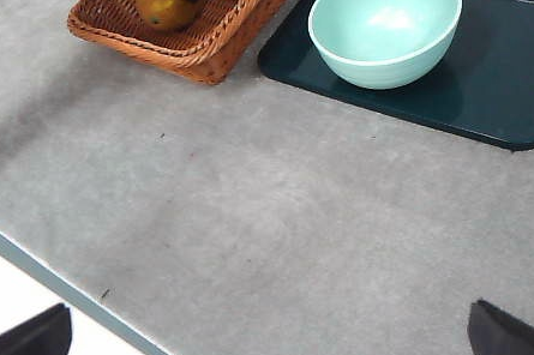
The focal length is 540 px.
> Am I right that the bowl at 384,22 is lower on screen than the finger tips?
No.
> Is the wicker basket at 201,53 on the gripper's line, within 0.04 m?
no
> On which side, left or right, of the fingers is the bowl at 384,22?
Right, I think.
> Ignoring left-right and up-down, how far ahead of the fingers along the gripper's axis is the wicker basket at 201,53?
Around 37.2 cm to go.
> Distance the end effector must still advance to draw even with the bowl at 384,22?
About 40.0 cm, forward only.
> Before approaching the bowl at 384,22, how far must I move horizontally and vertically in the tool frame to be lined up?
It's 10.2 cm right and 3.6 cm up.
